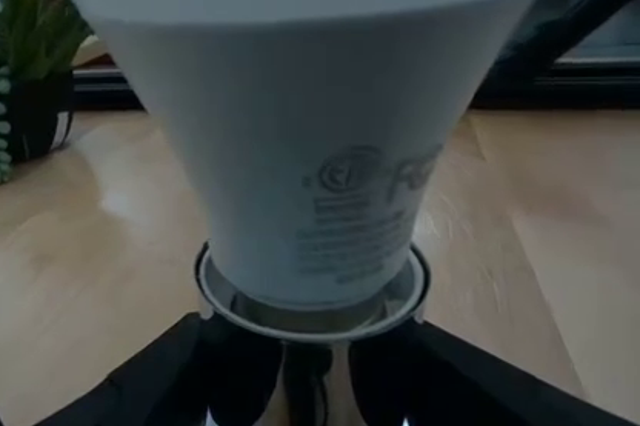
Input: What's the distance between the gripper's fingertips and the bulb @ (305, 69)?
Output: I'd put it at 7.3cm.
